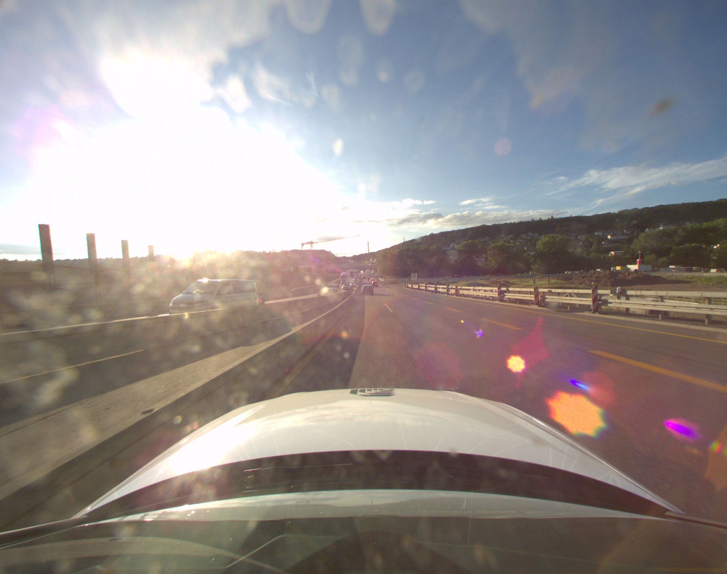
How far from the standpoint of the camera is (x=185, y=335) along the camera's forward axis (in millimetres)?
7961

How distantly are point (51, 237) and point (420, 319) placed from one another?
25.8m

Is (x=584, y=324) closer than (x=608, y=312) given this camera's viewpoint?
Yes

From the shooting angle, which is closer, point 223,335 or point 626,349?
point 626,349

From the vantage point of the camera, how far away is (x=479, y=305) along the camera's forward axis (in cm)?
1884

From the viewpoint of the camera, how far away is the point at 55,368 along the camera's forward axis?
5086mm

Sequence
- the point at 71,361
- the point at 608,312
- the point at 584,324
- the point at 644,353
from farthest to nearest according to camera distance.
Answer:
the point at 608,312
the point at 584,324
the point at 644,353
the point at 71,361

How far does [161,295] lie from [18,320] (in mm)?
18990

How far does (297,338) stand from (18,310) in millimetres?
14783

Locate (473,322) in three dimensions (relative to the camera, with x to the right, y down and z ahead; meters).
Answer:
(4.20, 1.46, 10.88)

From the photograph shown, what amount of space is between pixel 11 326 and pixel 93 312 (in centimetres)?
306

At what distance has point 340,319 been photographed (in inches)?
506

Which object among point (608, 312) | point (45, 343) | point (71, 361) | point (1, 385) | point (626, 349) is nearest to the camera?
point (1, 385)

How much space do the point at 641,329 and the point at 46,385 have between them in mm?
14445

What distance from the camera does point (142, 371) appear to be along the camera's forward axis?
5.13 meters

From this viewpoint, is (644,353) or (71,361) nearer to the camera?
(71,361)

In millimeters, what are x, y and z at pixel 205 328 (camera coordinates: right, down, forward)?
(-5240, 1380, 8732)

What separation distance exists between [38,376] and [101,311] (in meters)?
13.2

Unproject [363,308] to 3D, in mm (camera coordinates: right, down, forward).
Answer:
(-338, 1535, 18237)

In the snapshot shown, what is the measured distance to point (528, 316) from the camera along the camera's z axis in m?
12.5

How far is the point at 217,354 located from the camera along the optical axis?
249 inches

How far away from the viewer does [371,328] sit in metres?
9.85

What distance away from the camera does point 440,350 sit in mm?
6341
